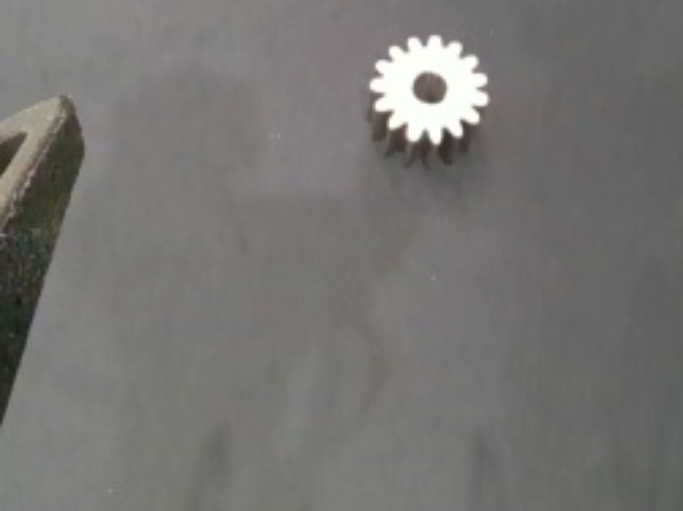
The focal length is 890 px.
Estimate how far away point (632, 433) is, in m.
0.36
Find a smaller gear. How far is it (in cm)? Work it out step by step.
Location: (431, 85)
Opposite edges: (429, 39), (429, 156)
Apparent span = 156 - 39 = 117 px
True span ≈ 5.2 cm
Depth = focal length · true span / apparent span = 890 · 5.2 / 117 = 39.6 cm
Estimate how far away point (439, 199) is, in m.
0.39
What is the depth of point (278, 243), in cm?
38.4
